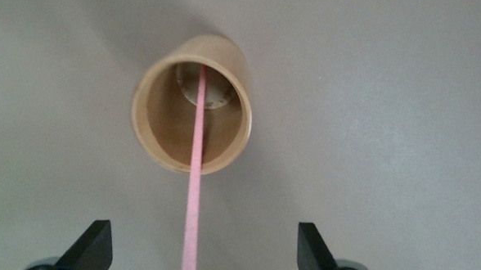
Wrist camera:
How far ahead along the tool axis is the pink chopstick @ (196, 195) from the TCP?
approx. 1.3 inches
Lateral offset, tool tip to the pink chopstick @ (196, 195)?
left: 0.3 inches
